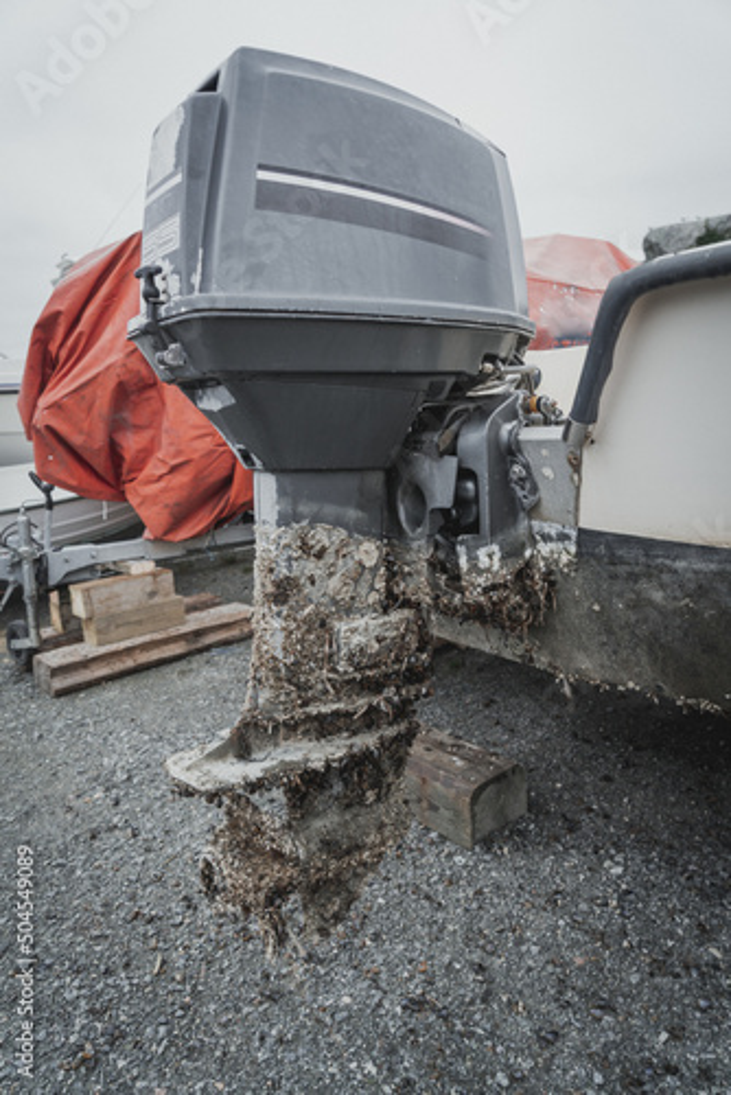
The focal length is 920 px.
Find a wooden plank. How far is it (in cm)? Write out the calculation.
Pixel: (138, 651)
Edges: (36, 679), (250, 618)
Size in the image = √((250 - 36)² + (679 - 618)²) = 223 px
Physical size ≈ 73.7 cm
Depth = focal length · physical size / size in the image = 920 · 73.7 / 223 = 304.1 cm
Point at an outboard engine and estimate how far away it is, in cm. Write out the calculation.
Pixel: (333, 430)
Edges: (320, 923), (333, 68)
Size in the image = √((333 - 320)² + (923 - 68)²) = 855 px
Physical size ≈ 131.6 cm
Depth = focal length · physical size / size in the image = 920 · 131.6 / 855 = 141.6 cm
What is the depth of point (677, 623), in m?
1.515
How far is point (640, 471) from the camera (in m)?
1.468
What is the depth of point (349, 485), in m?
1.461
